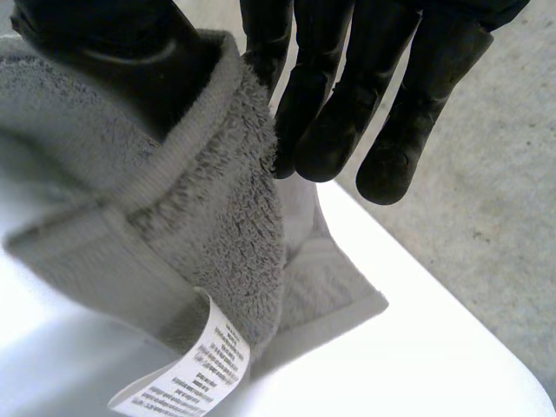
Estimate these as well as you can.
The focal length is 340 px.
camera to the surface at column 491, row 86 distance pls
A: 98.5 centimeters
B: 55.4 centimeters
B
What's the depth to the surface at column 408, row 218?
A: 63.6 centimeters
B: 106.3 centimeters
A
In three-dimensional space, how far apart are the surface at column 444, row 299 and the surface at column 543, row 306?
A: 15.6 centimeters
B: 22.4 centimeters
A
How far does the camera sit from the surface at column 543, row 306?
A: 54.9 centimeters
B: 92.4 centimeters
A
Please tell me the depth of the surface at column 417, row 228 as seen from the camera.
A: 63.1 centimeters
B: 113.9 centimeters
A
